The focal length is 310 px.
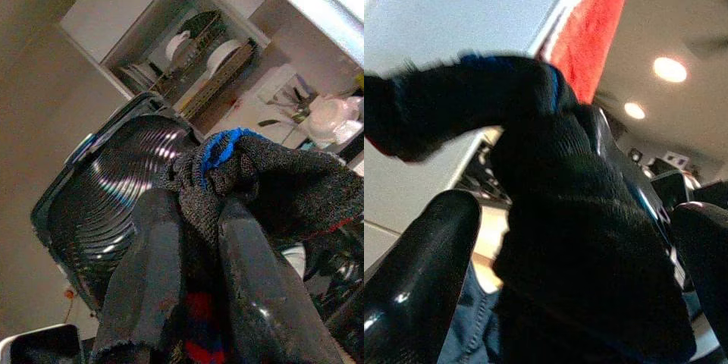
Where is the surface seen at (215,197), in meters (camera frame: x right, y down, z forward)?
(0.010, 0.004, 0.089)

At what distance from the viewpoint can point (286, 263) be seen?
0.226 ft

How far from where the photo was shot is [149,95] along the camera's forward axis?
787 millimetres

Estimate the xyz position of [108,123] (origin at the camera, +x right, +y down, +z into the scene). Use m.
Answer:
(-0.194, -0.152, 0.797)

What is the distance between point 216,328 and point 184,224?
2.6 centimetres

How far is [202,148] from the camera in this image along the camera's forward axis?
3.88 inches

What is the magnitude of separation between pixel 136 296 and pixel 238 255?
0.023 m

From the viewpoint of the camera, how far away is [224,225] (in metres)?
0.075

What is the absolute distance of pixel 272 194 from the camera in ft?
0.349

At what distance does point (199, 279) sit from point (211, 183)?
0.093 ft

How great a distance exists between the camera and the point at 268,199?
0.352 feet

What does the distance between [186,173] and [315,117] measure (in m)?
1.235

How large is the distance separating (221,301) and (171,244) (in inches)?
0.86

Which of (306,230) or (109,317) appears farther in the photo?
(306,230)

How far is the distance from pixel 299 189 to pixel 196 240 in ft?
0.146

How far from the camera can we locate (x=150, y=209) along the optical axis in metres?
0.079

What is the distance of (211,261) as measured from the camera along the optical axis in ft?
0.261

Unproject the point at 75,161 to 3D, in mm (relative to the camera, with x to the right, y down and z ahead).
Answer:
(-281, -53, 799)

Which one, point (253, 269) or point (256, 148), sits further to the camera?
point (256, 148)

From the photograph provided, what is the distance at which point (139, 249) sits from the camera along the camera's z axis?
6.8cm

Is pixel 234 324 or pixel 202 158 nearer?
pixel 234 324
